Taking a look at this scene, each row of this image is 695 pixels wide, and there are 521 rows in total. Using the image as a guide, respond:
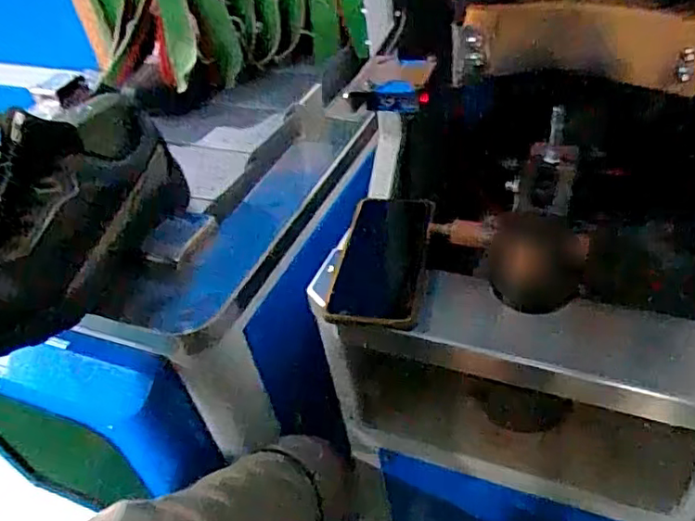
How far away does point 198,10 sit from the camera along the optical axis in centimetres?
102.4

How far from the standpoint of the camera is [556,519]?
64.2cm

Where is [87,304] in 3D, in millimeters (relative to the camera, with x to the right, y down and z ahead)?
(-271, 46, 632)

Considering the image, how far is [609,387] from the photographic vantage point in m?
0.423

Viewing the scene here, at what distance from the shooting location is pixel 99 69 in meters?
1.109

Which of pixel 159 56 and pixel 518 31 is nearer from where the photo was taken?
pixel 518 31

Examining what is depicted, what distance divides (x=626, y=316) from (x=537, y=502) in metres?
0.281

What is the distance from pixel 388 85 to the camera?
0.458 m

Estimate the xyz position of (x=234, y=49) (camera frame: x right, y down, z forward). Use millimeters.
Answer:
(-202, -380, 1067)

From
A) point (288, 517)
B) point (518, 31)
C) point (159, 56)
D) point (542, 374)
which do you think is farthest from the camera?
point (159, 56)

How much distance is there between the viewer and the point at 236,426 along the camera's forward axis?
0.695m

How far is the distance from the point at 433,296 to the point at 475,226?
0.238 ft

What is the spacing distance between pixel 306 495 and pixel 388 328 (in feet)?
0.885

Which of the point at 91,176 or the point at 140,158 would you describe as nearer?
the point at 91,176

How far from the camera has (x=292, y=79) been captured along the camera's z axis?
1.135 m

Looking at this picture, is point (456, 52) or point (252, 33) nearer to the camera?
point (456, 52)

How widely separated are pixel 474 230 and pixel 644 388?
0.189m

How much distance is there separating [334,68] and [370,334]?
2.412 ft

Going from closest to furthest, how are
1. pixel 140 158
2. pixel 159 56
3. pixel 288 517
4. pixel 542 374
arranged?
1. pixel 542 374
2. pixel 288 517
3. pixel 140 158
4. pixel 159 56

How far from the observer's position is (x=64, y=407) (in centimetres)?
70.3

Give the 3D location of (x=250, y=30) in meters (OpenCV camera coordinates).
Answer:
(-0.178, -0.428, 1.100)

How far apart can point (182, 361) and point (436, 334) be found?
0.996ft

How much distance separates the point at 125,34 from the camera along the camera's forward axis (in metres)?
1.055
